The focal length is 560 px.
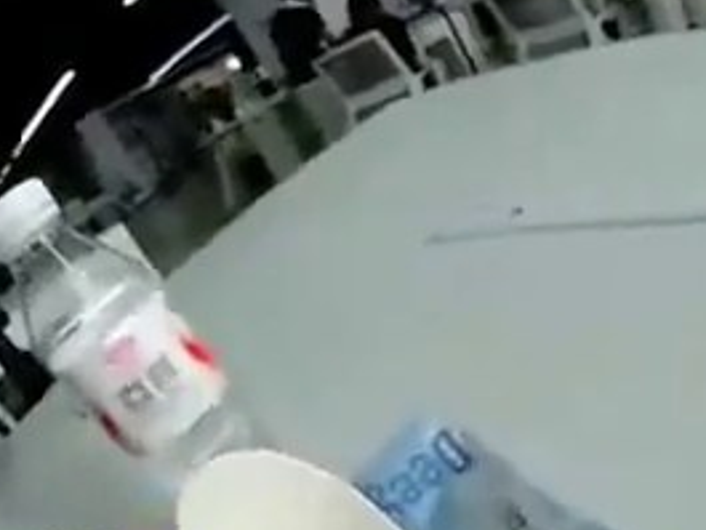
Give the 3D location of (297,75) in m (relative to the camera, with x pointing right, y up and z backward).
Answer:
(-0.308, 1.171, -3.310)

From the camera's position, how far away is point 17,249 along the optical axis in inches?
7.29

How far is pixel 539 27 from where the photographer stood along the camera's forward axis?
2.393m

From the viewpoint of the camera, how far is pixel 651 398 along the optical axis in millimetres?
191

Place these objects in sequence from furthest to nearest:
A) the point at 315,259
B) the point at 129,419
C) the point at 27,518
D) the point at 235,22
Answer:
1. the point at 235,22
2. the point at 315,259
3. the point at 27,518
4. the point at 129,419

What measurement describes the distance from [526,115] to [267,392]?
1.443 feet

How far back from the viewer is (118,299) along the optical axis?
0.650ft

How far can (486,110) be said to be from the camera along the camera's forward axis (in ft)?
2.268

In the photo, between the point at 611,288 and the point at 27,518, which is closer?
the point at 611,288

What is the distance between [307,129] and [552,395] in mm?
3952

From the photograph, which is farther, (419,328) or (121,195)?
(121,195)

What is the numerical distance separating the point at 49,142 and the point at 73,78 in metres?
0.616

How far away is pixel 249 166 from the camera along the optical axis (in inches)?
182.16

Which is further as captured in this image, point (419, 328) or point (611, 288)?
point (419, 328)

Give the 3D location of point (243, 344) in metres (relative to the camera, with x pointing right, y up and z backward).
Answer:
(-0.082, -0.059, -0.417)

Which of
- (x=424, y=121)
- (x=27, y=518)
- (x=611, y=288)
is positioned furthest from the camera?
(x=424, y=121)

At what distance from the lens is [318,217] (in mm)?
621

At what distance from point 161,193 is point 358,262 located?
450.9 centimetres

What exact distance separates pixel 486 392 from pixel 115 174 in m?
4.967

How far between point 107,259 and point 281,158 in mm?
4216

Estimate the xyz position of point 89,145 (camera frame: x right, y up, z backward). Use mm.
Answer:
(-2246, 1167, -4534)

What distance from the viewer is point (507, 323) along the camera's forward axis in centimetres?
27.8

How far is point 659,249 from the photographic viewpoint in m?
0.272
